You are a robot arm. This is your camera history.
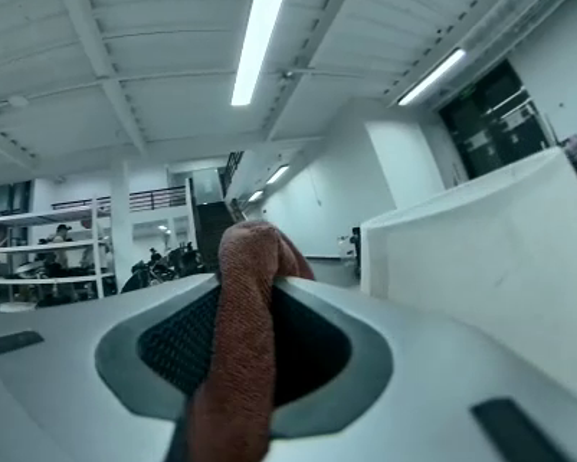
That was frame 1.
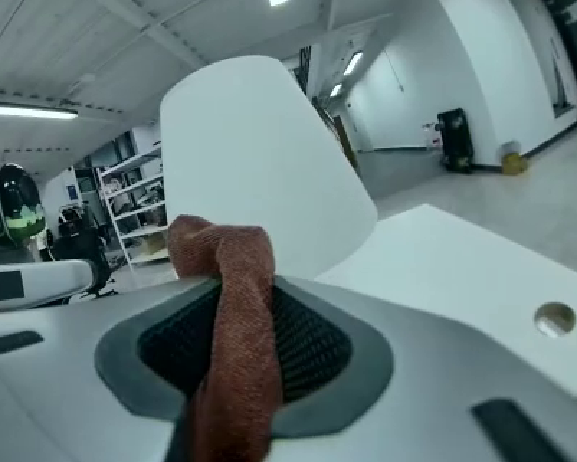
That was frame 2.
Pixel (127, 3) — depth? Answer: ~0.82 m.
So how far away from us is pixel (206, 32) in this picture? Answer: ~1.78 m.
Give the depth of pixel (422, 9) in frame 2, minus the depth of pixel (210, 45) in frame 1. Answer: 0.35 m.
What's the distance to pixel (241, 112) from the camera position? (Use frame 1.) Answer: ~2.66 m.
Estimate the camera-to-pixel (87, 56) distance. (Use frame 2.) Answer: ~1.21 m.
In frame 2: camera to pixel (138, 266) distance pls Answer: ~3.44 m.
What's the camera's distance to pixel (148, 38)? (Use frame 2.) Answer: ~1.46 m.
